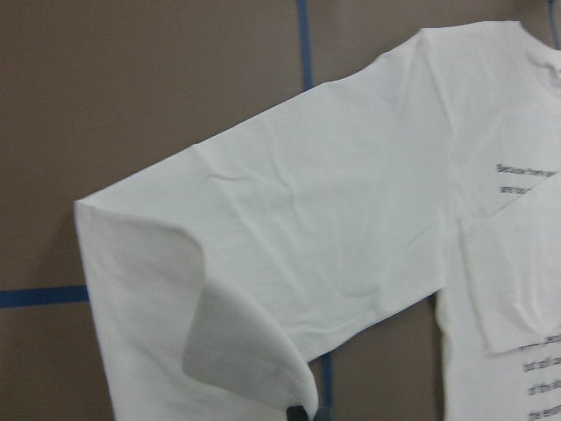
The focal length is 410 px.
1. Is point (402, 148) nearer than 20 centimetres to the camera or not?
No
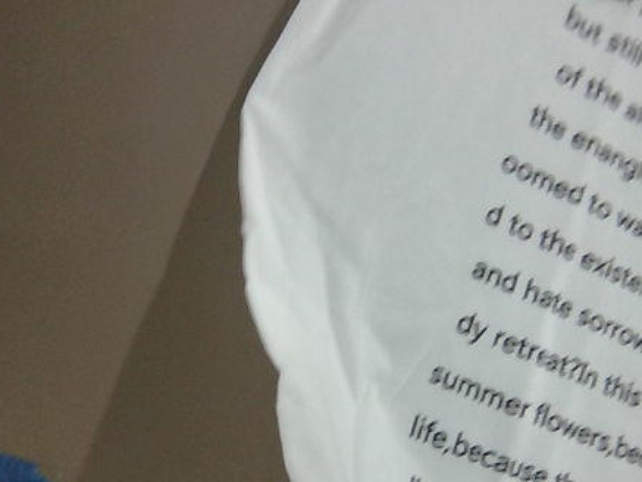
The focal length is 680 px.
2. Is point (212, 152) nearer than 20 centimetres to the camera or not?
No
